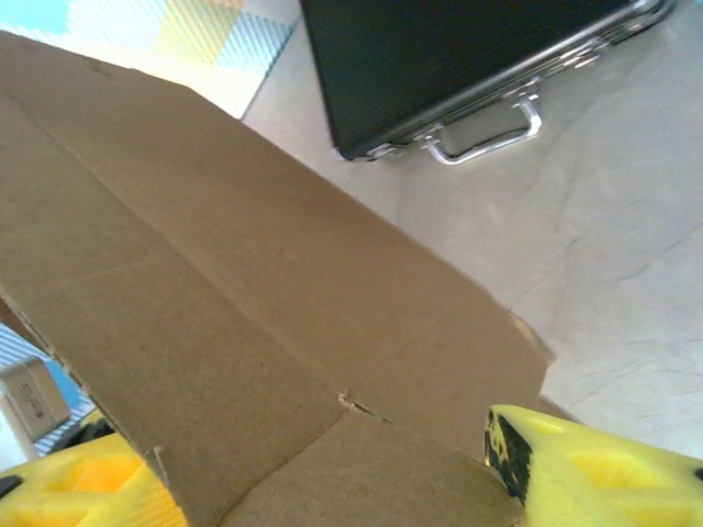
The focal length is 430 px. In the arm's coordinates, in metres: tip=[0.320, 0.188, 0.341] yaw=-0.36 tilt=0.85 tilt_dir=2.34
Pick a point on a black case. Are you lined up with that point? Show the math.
Black case: at (439, 56)
Going straight down, the gripper lands at: (353, 427)
Error right in the image: about -0.153 m (measured in the arm's xy plane; from this camera angle, the point appears right of the landing spot)
Error up in the image: about 0.171 m
Image right, in the arm's axes = (cos(yaw), sin(yaw)) = (cos(-0.36), sin(-0.36)) = (0.936, -0.352)
Image up, in the arm's axes = (-sin(yaw), cos(yaw)) = (0.352, 0.936)
Move = error right * image right + error up * image up = -0.153 * (0.936, -0.352) + 0.171 * (0.352, 0.936) = (-0.083, 0.214) m
Goal = tip + move = (0.320, 0.188) + (-0.083, 0.214) = (0.237, 0.402) m
Distance to move = sqrt((-0.083)^2 + 0.214^2) = 0.230 m
Lined up (within 0.02 m)? 0.230 >= 0.02, so no
